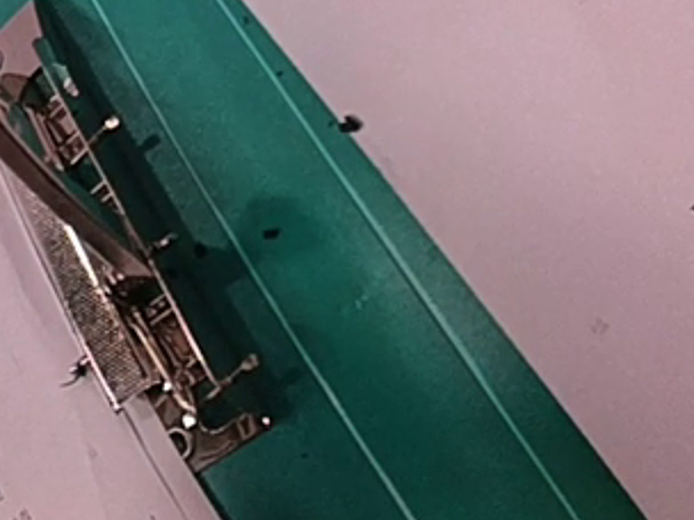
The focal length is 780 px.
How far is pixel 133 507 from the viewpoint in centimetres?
12.7

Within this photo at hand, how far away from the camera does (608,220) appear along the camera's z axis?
0.333 feet

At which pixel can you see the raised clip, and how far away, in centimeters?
[119,277], 12.4 centimeters

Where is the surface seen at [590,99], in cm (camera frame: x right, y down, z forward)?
(3.4, -2.2, 10.3)

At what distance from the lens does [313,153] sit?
12.0cm

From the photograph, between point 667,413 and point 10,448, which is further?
point 10,448

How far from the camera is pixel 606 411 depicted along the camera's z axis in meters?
0.10

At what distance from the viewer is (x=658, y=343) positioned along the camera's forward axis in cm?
9.8

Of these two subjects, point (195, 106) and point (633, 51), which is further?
point (195, 106)

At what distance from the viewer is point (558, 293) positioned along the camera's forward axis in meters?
0.10

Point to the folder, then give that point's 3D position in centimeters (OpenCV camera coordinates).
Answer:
[357,334], at (0.2, 1.1, 11.6)

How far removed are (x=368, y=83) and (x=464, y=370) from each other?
0.148 feet

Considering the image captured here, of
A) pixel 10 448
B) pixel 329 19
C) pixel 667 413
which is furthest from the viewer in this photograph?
pixel 10 448

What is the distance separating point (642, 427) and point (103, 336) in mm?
86

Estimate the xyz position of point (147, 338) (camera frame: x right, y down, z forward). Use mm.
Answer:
(-32, 13, 124)

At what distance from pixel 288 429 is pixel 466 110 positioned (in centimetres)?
5.6

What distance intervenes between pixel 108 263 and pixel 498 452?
0.221ft

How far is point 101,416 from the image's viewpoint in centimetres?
13.0

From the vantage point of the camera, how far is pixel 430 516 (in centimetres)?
11.1
